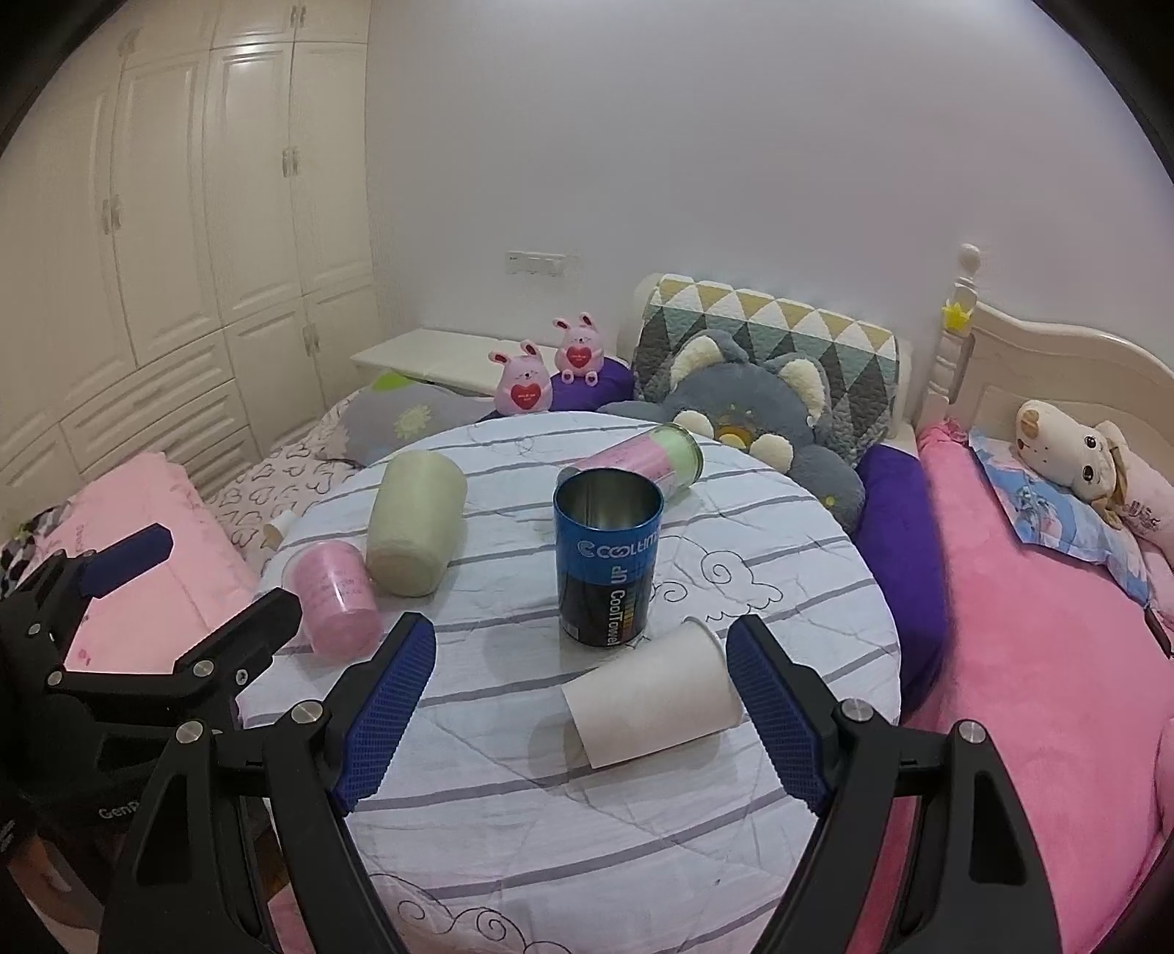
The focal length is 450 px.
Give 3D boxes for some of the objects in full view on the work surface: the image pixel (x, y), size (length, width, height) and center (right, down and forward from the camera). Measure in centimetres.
- blue and black canister: [607, 521], [6.6, 6.3, 10.2], [1.2, 5.7, 28.9] cm

